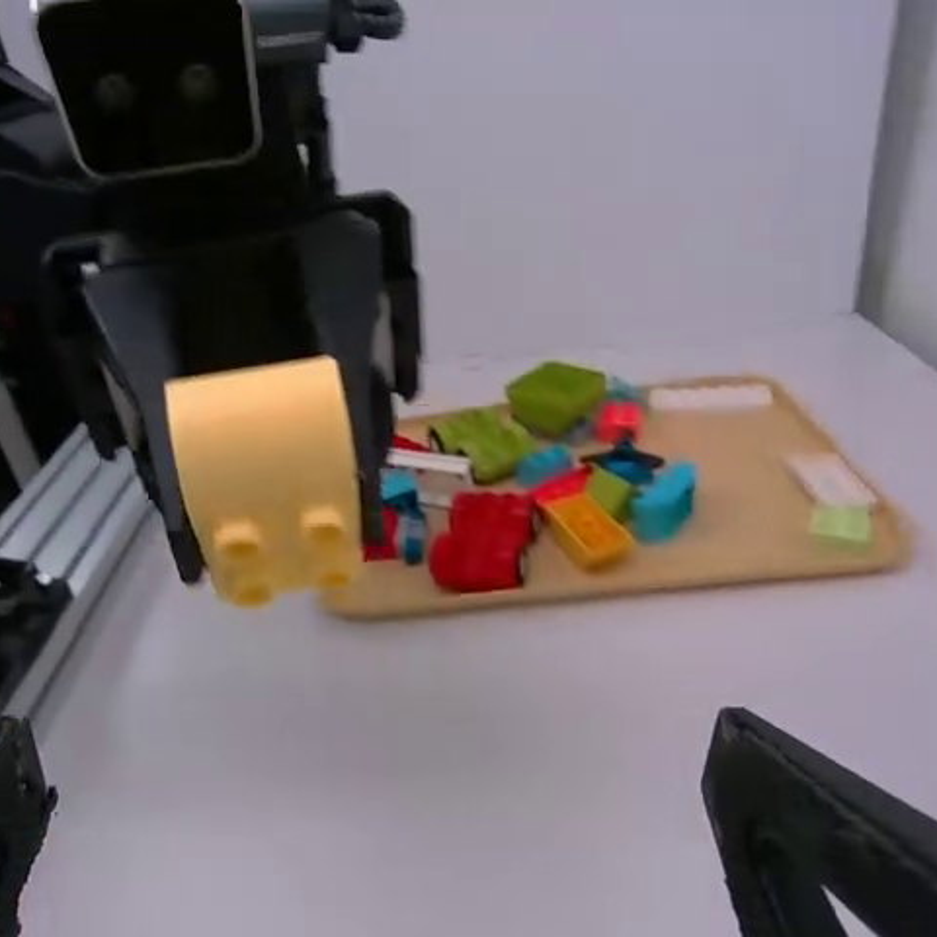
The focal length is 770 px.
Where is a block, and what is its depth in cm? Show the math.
Position in the image: (262, 465)
Opposite edges: (248, 368), (288, 587)
Size in the image = √((288 - 248)² + (587 - 368)²) = 223 px
Physical size ≈ 4.1 cm
Distance from the camera = focal length · physical size / size in the image = 770 · 4.1 / 223 = 14.2 cm
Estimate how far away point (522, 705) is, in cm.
42.3
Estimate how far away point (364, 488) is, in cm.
14.9
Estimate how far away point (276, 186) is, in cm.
19.7
